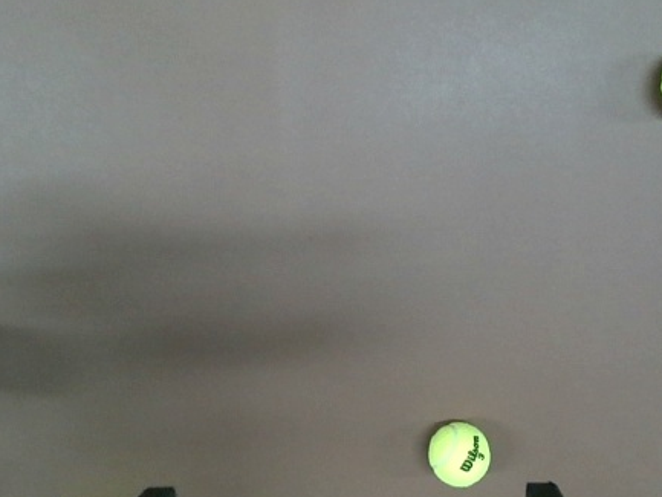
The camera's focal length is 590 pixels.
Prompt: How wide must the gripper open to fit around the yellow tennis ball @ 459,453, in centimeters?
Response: 6.7

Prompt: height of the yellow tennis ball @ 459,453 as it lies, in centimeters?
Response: 5.8

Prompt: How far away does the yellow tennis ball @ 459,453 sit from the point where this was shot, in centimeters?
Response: 63.9

